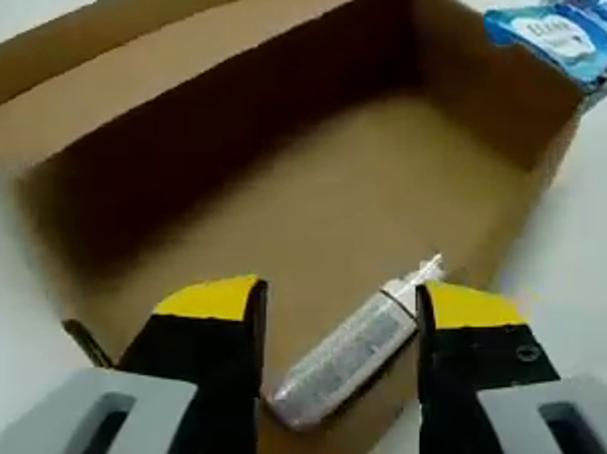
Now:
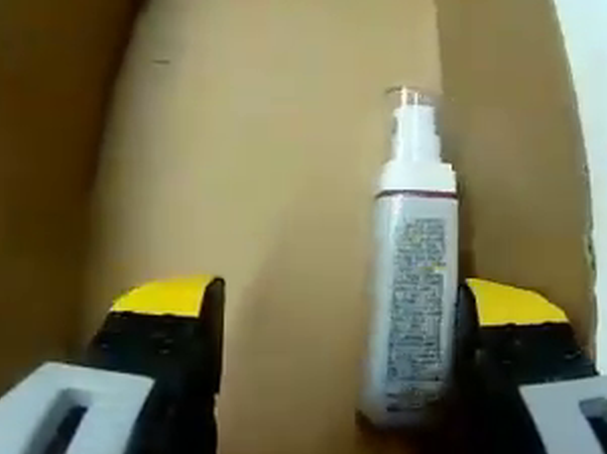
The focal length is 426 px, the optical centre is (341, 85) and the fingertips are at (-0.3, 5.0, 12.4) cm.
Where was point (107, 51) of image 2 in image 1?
[273, 129]
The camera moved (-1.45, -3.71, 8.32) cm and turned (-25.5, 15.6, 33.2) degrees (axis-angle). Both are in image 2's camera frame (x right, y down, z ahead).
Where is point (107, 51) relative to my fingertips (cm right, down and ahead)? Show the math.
In image 1: (273, 129)
Lens distortion: too large to triangulate
Depth by eye ≈ 16.7 cm
Right of the camera ≈ -10.3 cm
Down from the camera ≈ -1.5 cm
Offset = (right, down, depth) - fingertips = (-10.3, -1.5, 16.7) - (-0.3, 5.0, 12.4) = (-10.0, -6.5, 4.3) cm
Would the fingertips close on that exact spot? no
